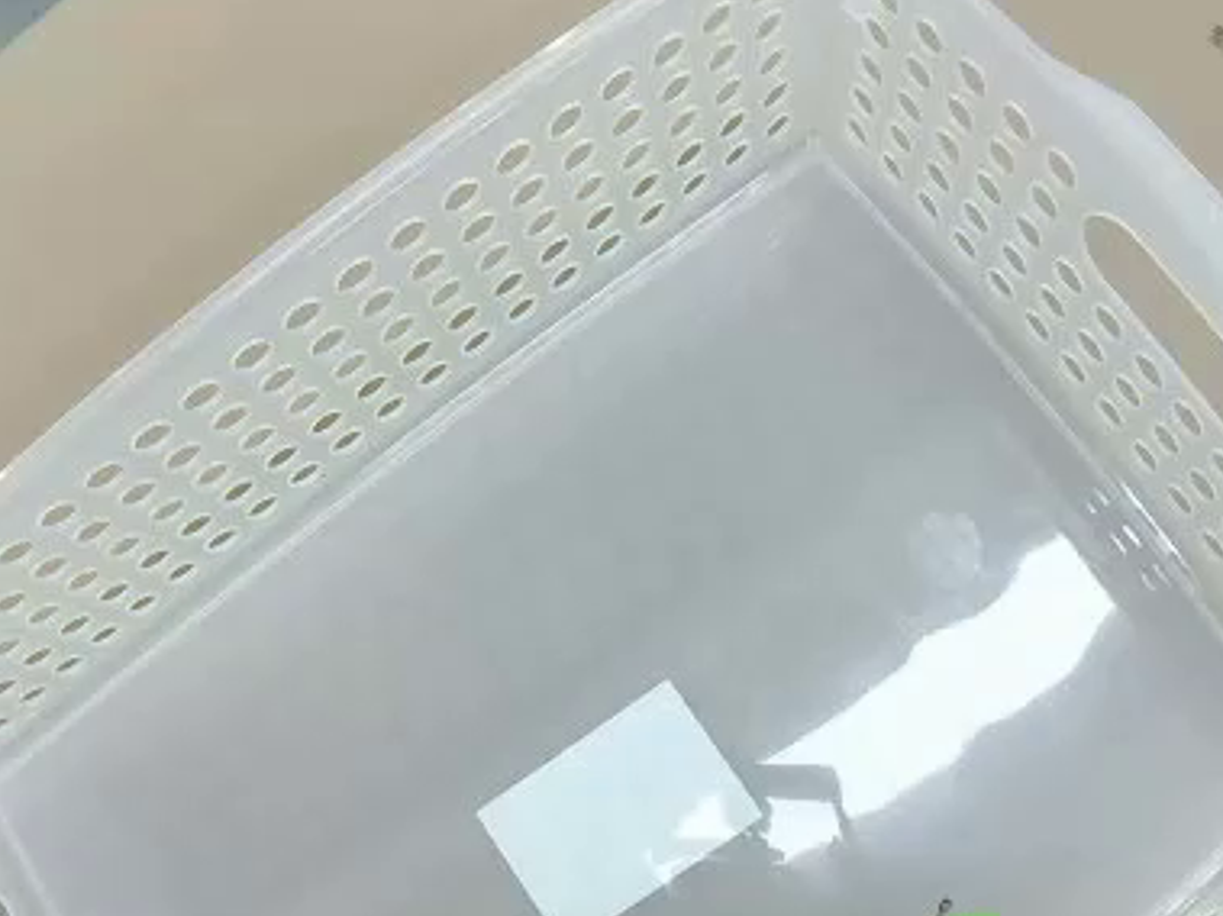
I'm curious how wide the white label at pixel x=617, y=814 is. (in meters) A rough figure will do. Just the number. 0.03
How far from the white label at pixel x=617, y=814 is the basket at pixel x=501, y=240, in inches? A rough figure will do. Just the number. 5
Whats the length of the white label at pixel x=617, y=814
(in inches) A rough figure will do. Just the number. 2
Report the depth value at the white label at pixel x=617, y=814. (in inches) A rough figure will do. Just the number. 10
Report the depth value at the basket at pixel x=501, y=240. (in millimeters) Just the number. 220
